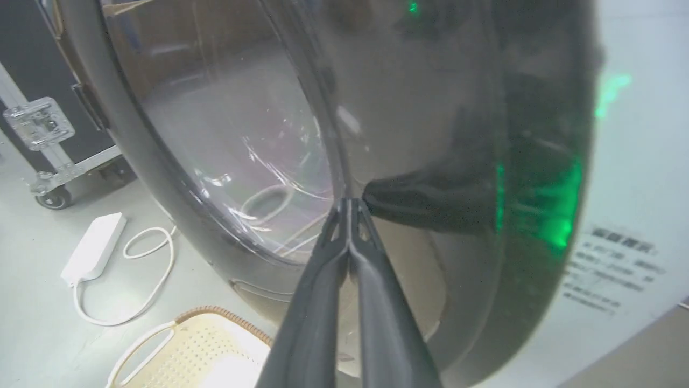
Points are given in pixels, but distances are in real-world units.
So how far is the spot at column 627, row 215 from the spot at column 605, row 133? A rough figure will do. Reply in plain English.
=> About 3 cm apart.
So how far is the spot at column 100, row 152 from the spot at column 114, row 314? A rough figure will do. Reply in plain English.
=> About 59 cm apart.
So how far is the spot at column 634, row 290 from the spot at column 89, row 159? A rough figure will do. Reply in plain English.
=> About 124 cm apart.
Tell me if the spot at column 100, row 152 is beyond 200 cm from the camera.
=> no
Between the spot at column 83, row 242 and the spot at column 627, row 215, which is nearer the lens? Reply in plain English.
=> The spot at column 627, row 215, I think.
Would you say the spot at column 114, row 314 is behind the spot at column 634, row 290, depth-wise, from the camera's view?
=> yes
